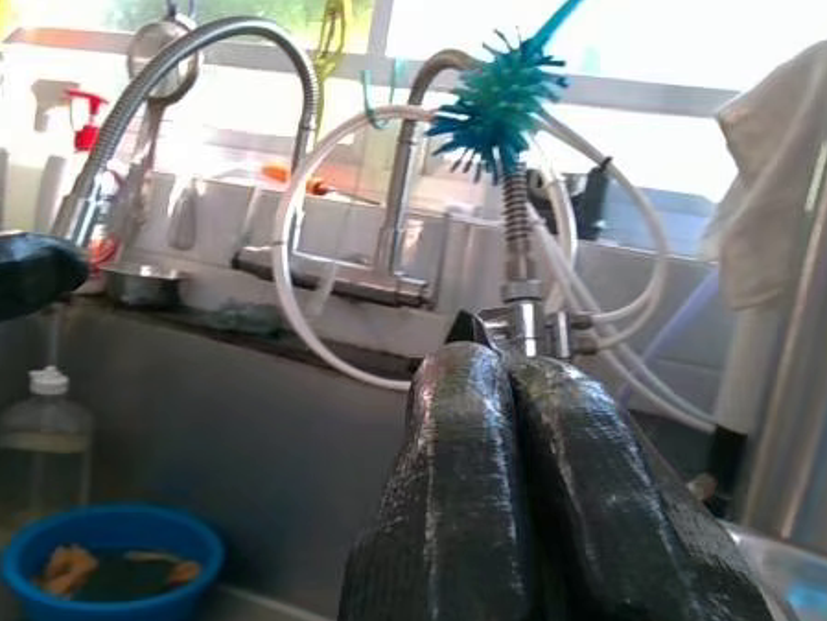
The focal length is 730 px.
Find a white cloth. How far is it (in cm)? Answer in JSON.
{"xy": [778, 124], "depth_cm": 42.4}
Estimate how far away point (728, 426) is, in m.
0.441
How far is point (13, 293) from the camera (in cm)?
24.1
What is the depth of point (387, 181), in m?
0.662
